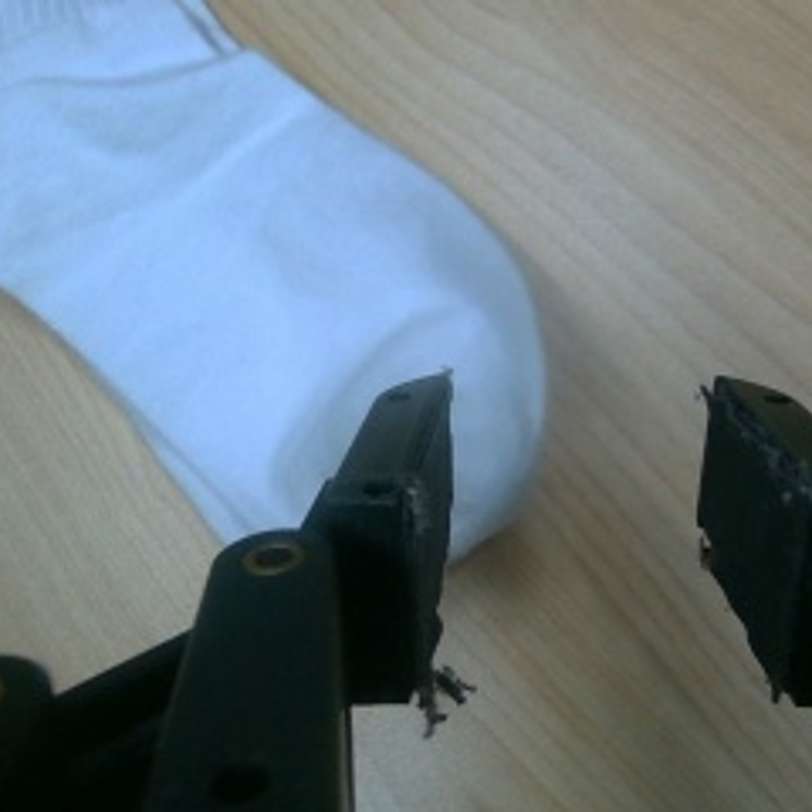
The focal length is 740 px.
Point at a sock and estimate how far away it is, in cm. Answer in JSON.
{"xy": [255, 265], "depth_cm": 17.5}
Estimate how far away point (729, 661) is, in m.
0.153
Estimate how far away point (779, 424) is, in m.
0.086
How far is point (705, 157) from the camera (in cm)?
18.1
